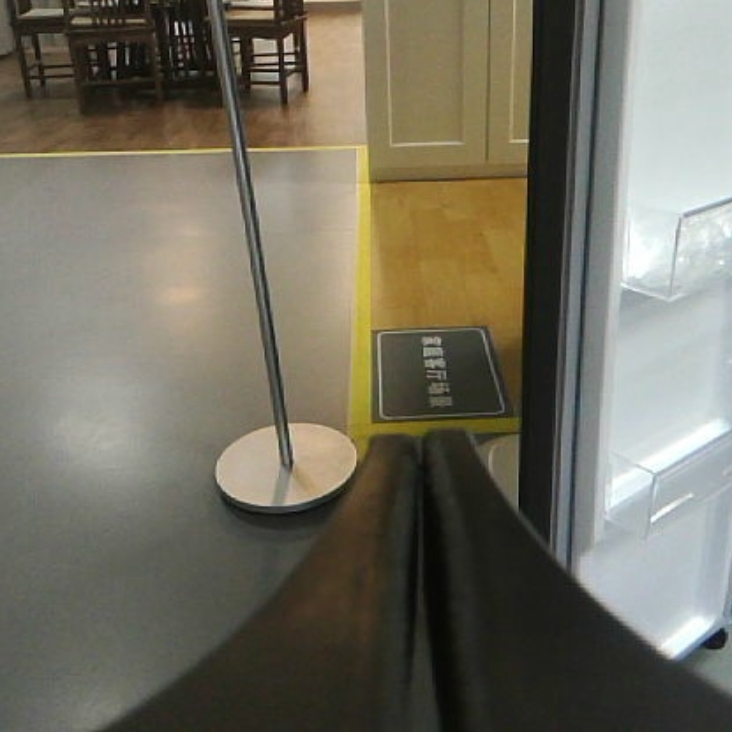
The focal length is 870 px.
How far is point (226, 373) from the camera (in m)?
2.055
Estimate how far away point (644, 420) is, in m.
0.950
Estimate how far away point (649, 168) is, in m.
0.828
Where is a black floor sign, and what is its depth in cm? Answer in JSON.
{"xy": [434, 374], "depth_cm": 202.5}
